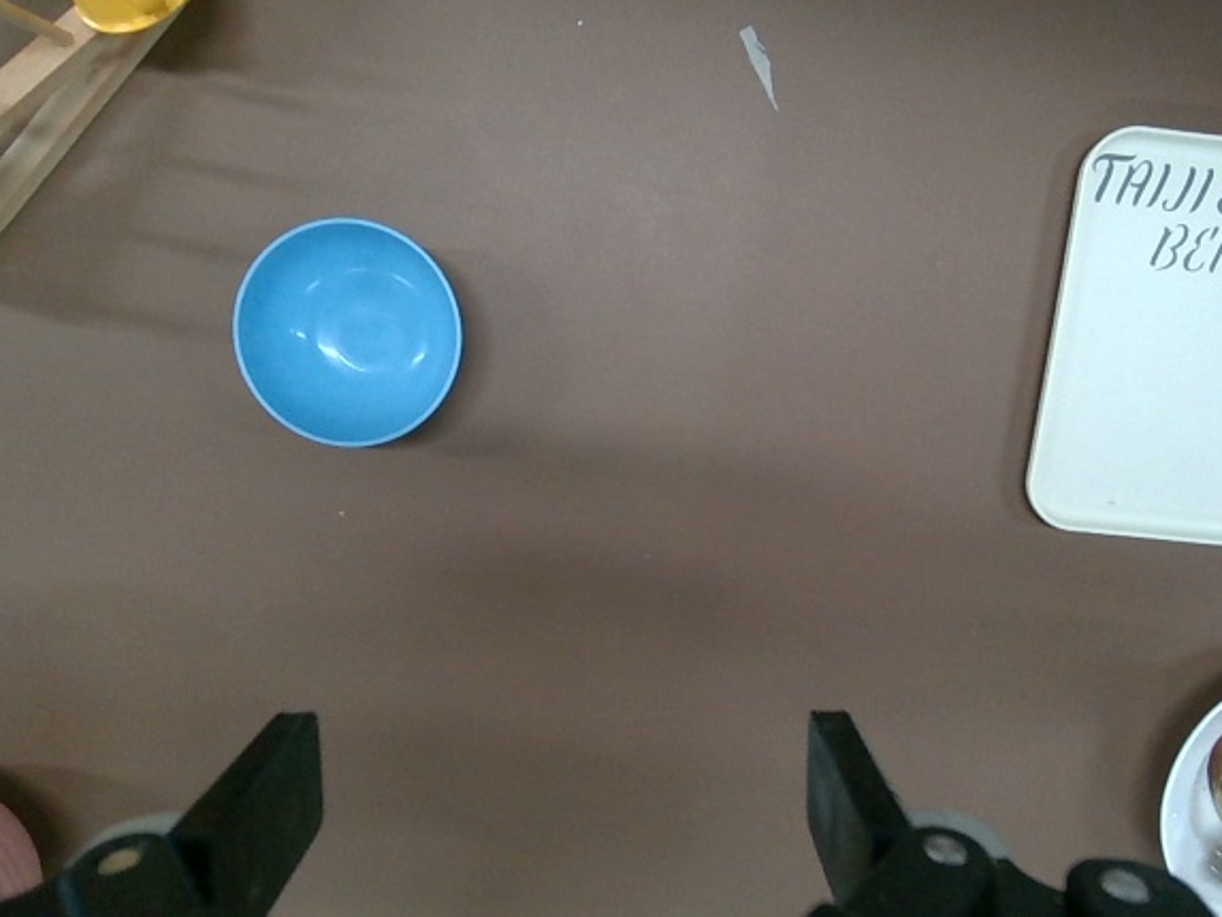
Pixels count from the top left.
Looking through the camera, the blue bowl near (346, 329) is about 20.8 in away.
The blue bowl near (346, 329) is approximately 5.3 in in width.
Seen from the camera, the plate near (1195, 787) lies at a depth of 22.7 in.
